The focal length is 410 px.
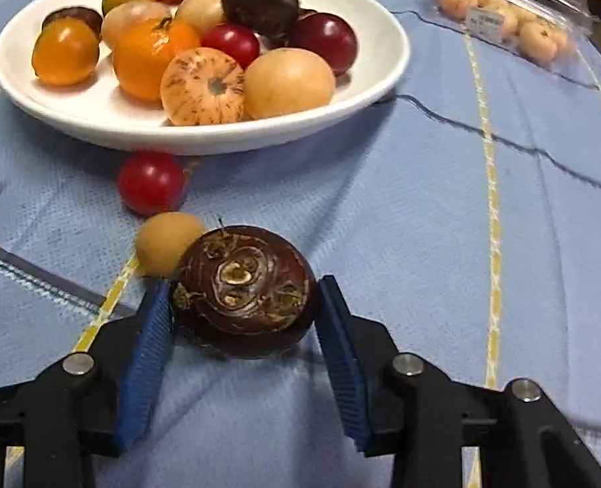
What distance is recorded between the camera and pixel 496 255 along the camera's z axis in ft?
0.58

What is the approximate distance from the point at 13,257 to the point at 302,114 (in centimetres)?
13.4

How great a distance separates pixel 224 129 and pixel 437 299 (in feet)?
0.35

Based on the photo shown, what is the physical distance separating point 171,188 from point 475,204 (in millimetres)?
147

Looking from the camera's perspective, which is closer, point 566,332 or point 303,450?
point 303,450

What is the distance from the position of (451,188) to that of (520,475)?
164 millimetres

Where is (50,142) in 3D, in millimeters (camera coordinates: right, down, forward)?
(-129, -50, 178)

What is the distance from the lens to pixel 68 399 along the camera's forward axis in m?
0.06

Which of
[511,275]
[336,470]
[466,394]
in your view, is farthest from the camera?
[511,275]

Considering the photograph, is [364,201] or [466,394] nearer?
[466,394]

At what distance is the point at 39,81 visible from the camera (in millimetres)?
185

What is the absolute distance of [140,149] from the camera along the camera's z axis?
0.15 meters

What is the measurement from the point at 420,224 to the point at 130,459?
15.0 cm

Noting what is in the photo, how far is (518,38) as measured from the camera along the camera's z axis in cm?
32.1

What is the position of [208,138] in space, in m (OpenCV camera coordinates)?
(-0.034, -0.039, 0.144)

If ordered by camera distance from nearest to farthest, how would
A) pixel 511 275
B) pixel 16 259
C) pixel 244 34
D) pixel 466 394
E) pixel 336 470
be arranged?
pixel 466 394 < pixel 336 470 < pixel 16 259 < pixel 511 275 < pixel 244 34

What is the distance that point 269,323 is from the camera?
0.359 feet

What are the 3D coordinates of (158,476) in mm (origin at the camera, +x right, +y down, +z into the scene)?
(-41, 75, 108)

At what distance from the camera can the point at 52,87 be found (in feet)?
0.61

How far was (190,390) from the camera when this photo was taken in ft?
0.41

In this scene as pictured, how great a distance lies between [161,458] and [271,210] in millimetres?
109

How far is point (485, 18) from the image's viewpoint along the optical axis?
31.5 centimetres

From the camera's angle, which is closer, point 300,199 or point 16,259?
point 16,259
